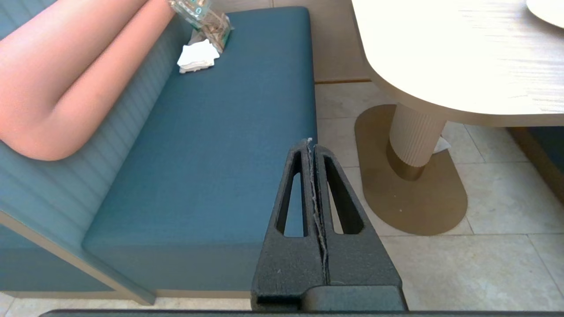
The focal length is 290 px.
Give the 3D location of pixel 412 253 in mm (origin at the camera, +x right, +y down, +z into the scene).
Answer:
(451, 314, 997)

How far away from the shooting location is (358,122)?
1.459m

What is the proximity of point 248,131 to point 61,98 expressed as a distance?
39.7 cm

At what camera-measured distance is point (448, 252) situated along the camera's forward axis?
0.991 meters

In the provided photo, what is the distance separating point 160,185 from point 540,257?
4.008 feet

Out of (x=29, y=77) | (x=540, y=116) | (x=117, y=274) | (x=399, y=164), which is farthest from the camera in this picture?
(x=399, y=164)

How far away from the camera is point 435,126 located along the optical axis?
98.4cm

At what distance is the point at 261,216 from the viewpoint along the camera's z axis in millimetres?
586

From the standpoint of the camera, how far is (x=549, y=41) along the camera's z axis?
43.7cm

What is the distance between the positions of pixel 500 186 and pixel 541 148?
24.5 centimetres

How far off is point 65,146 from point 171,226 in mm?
245

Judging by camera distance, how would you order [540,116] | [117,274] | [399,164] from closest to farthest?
[540,116]
[117,274]
[399,164]

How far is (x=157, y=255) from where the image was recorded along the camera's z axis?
603 millimetres

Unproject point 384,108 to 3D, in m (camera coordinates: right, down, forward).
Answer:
(0.533, -0.286, 1.507)

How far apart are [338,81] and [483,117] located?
143.3cm

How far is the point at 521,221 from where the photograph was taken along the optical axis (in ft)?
3.475

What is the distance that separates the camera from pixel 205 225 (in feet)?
1.894

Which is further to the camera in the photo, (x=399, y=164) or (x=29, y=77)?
(x=399, y=164)

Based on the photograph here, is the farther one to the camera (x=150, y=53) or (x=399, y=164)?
(x=399, y=164)

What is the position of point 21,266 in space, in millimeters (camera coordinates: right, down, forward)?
(-630, 248, 689)

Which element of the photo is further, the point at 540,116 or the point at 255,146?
the point at 255,146

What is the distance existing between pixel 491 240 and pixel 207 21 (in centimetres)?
129.3

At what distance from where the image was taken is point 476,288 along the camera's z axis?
2.971 ft
